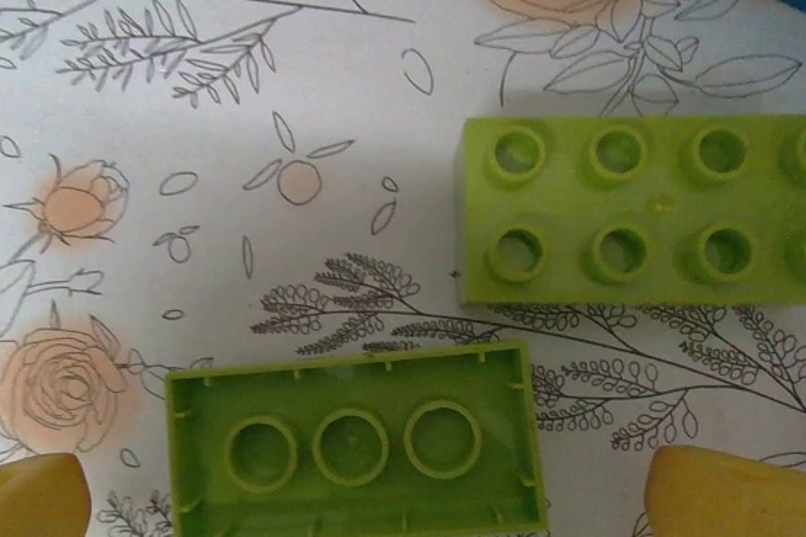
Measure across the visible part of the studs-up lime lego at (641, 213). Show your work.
Physical size ≈ 3.0 cm
Edges: (641, 118), (641, 304)
Size in pixels = 304 - 118 = 186 px
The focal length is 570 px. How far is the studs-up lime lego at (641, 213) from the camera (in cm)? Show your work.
Depth = focal length · physical size / size in pixels = 570 · 3.0 / 186 = 9.2 cm
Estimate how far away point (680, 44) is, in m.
0.115
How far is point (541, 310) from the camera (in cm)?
11.1
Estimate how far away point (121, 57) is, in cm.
12.4
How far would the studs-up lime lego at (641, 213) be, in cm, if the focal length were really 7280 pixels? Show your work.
Depth = focal length · physical size / size in pixels = 7280 · 3.0 / 186 = 117.4 cm
